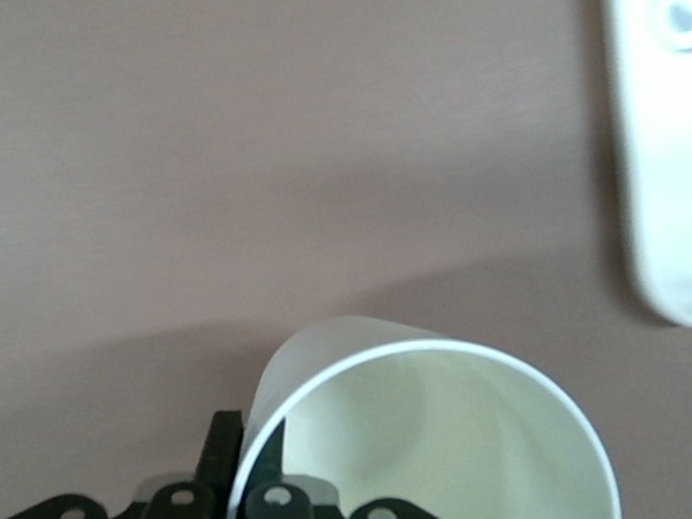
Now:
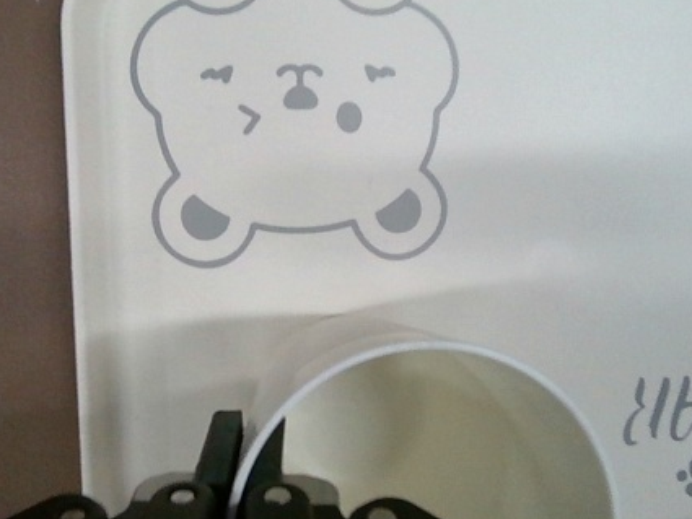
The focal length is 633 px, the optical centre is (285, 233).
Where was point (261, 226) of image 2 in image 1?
out of view
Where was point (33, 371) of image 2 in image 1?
[567, 142]
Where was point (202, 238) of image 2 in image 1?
[682, 33]
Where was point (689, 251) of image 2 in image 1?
out of view
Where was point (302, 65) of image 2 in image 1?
out of view
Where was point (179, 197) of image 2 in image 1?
[665, 3]
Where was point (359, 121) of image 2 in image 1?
out of view
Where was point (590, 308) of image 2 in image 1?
out of view
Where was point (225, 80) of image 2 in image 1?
out of view
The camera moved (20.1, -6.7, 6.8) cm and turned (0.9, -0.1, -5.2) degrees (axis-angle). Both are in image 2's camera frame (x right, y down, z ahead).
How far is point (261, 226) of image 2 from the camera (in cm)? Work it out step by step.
Match in image 1: out of view, so can't triangulate
Estimated depth ≈ 20.0 cm
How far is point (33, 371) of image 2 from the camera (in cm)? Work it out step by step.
Match in image 1: (567, 142)
Lens distortion: small
Without the rotation = (567, 142) rotated by (-0.9, 0.1, 5.2) degrees = (574, 178)
Disparity in x = 574 - 33 = 541 px
Pixels from centre = 574 - 285 = 289 px
Depth = (focal length × move right - pixels from centre × move ahead) / disparity = (633 × 20.1 - 289 × 6.8) / 541 = (12723.3 - 1965.2) / 541 = 10758.1 / 541 = 19.9 cm
